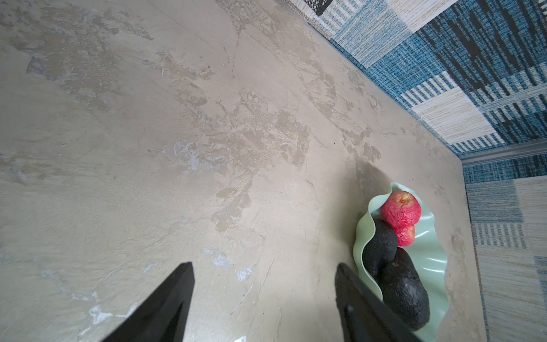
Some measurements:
Operator: The red apple at (401, 209) closer than 5 inches to the fingertips?
A) Yes
B) No
Robot: B)
Operator: What's the left/right, up/down, in/out move that gets the jaws onto the avocado at (403, 291)?
A) 7.5 inches to the left, then 6.6 inches down, then 3.7 inches forward
B) 7.5 inches to the right, then 6.6 inches down, then 3.7 inches forward
C) 7.5 inches to the right, then 6.6 inches up, then 3.7 inches forward
D) 7.5 inches to the left, then 6.6 inches up, then 3.7 inches forward
Robot: B)
Operator: Which way, and how far, should the hand shift sideways to be centered on the fruit bowl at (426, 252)?
A) 12.5 inches to the left
B) 12.5 inches to the right
Robot: B)
Operator: What forward distance along the approach axis separates the fingertips from the fruit bowl?
A) 36.7 inches
B) 7.7 inches
C) 80.5 inches
D) 16.8 inches
Robot: B)
